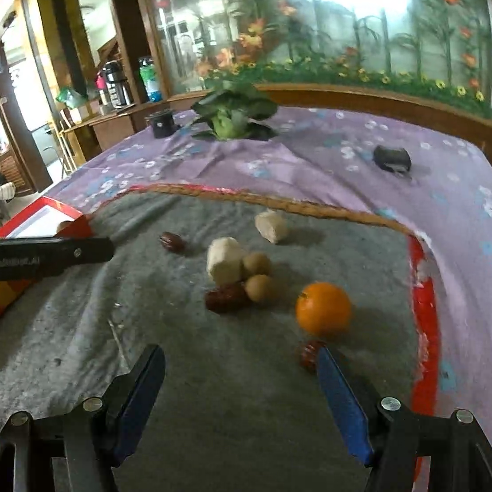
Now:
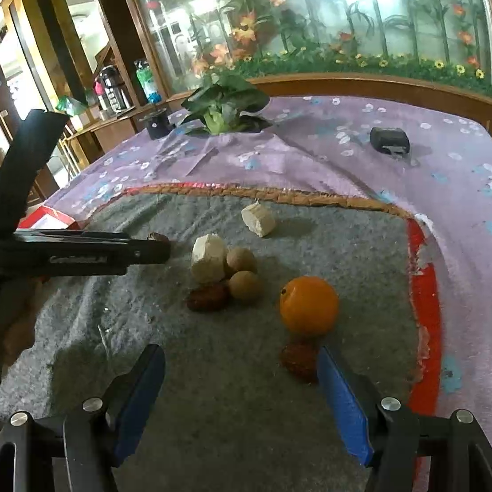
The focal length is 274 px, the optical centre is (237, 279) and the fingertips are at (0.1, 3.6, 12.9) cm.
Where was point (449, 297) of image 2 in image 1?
[445, 308]
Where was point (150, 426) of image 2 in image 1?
[167, 421]
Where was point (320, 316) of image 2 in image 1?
[336, 320]
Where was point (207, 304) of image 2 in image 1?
[223, 304]
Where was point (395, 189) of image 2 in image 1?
[398, 206]
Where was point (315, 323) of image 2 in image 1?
[331, 325]
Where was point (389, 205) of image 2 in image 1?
[392, 221]
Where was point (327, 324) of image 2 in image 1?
[341, 326]
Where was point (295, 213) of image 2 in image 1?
[306, 223]
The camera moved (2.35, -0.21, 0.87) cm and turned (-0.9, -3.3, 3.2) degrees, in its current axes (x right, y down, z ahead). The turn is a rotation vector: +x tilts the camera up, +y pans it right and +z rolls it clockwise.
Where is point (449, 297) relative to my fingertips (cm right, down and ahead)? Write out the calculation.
Same point in image 1: (445, 308)
Lens distortion: too large to triangulate
Depth ≈ 14.3 cm
Right of the camera ≈ 14.3 cm
Down from the camera ≈ 1.2 cm
Offset = (right, down, depth) − fingertips = (14.3, 1.2, 14.3) − (0.1, 3.6, 12.9) = (14.2, -2.4, 1.4) cm
Between the fingers? no
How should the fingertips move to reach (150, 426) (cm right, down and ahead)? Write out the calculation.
Same point in image 1: (167, 421)
Lens distortion: too large to triangulate
Depth ≈ 13.9 cm
Right of the camera ≈ -5.1 cm
Down from the camera ≈ 8.7 cm
Offset = (right, down, depth) − fingertips = (-5.1, 8.7, 13.9) − (0.1, 3.6, 12.9) = (-5.2, 5.1, 1.0) cm
Between the fingers? no
